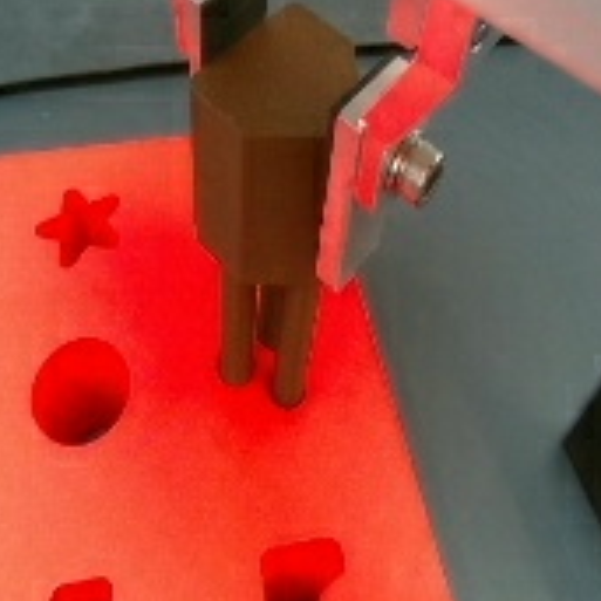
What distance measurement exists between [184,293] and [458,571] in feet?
0.464

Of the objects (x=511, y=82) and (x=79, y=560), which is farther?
(x=511, y=82)

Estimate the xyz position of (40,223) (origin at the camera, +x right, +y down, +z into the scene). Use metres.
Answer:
(-0.116, -0.026, 0.234)

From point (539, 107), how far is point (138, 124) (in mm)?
280

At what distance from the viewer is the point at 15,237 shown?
8.99 inches

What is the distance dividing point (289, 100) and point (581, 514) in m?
0.204

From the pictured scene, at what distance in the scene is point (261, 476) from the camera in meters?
0.188

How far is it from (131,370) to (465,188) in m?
0.236

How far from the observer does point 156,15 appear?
1.223 ft

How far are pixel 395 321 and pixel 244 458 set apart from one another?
0.129m

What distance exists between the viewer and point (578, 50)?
69mm

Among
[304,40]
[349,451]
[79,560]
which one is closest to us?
[304,40]

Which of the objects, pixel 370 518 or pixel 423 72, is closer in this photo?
pixel 423 72

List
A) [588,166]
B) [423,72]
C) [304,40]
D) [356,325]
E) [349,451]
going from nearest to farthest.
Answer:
[423,72] < [304,40] < [349,451] < [356,325] < [588,166]

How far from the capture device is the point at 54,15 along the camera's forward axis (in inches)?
14.02

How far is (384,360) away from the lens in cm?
28.1

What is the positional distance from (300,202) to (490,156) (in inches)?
10.81

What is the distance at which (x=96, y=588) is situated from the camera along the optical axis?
0.167 metres

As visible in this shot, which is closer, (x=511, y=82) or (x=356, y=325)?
(x=356, y=325)

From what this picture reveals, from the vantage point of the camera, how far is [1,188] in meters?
0.243

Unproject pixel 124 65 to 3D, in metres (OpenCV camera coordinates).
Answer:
(-0.122, -0.123, 0.372)

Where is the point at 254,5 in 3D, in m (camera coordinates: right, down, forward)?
(-0.012, -0.055, 0.137)

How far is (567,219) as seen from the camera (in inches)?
13.67
